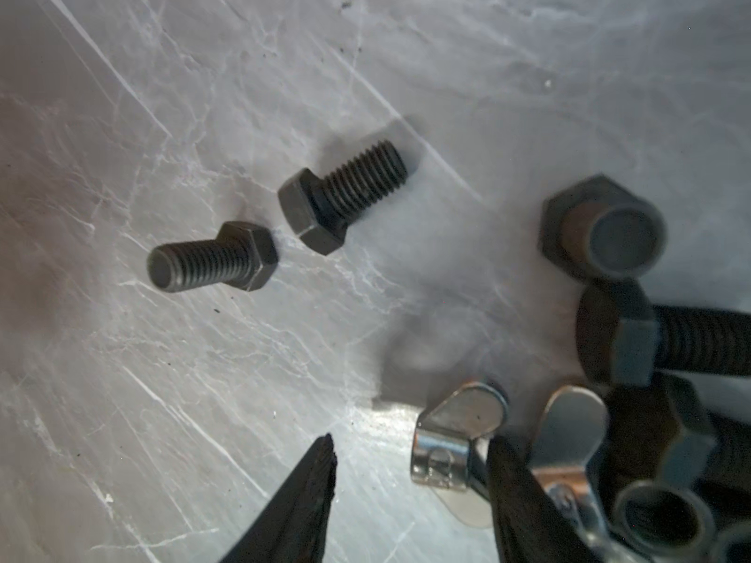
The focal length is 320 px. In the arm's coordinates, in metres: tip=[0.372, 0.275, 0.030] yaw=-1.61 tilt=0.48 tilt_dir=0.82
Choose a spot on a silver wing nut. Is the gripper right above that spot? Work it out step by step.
Silver wing nut: pixel (456, 435)
Where the gripper would land: (413, 441)
Offset right in the picture ≈ 0.013 m
Offset up in the picture ≈ 0.004 m
Picture right, in the arm's axes = (cos(yaw), sin(yaw)) = (cos(-1.61), sin(-1.61)) = (-0.039, -0.999)
Picture up, in the arm's axes = (-sin(yaw), cos(yaw)) = (0.999, -0.039)
Move = offset right · picture right + offset up · picture up = 0.013 · (-0.039, -0.999) + 0.004 · (0.999, -0.039) = (0.003, -0.013) m
Goal = tip + move = (0.372, 0.275) + (0.003, -0.013) = (0.375, 0.262) m
Distance to move = √(0.003² + (-0.013)²) = 0.013 m
Lined up (within 0.02 m)? 0.013 < 0.02, so yes
